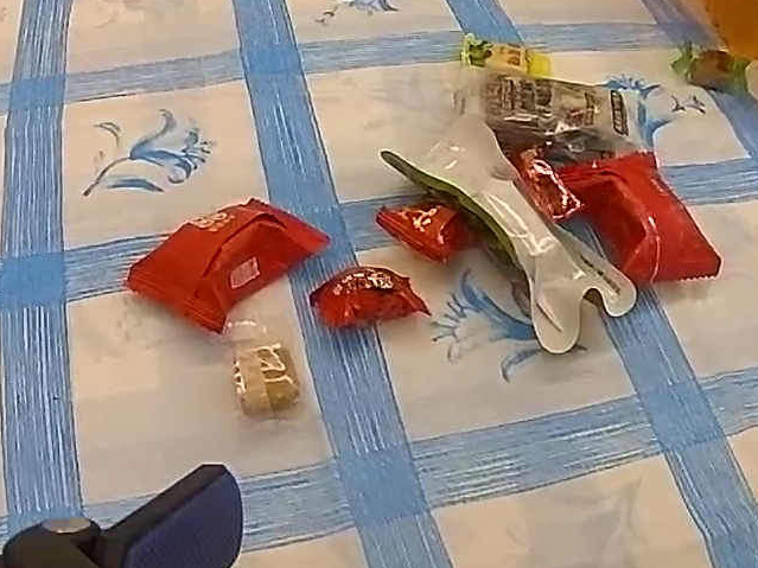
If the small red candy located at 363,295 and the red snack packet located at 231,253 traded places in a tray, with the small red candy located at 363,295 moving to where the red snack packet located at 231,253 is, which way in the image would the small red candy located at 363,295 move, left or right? Left.
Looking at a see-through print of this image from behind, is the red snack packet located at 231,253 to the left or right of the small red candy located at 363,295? Right.
